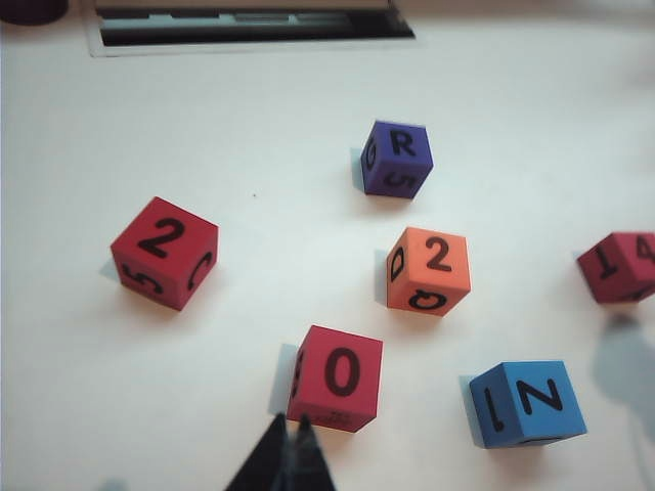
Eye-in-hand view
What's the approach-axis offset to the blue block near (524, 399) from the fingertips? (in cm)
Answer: 16 centimeters
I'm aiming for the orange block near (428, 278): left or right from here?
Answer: Right
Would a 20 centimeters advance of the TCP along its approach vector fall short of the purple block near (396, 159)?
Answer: Yes
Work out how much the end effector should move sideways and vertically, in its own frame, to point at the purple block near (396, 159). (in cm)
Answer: 6 centimeters to the right; 5 centimeters down
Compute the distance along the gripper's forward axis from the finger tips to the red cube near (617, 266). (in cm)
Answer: 30 centimeters
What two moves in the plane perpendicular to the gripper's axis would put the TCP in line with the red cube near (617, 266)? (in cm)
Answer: 26 centimeters to the right; 14 centimeters down
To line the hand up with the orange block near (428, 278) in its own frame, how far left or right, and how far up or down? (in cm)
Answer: 8 centimeters to the right; 11 centimeters down
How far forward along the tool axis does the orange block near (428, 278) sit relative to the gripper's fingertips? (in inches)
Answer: 9 inches
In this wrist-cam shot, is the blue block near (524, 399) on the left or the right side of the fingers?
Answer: Right
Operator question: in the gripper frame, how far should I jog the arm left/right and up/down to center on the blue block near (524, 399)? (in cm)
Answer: 13 centimeters to the right; 16 centimeters down
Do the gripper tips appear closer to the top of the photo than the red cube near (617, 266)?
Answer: No
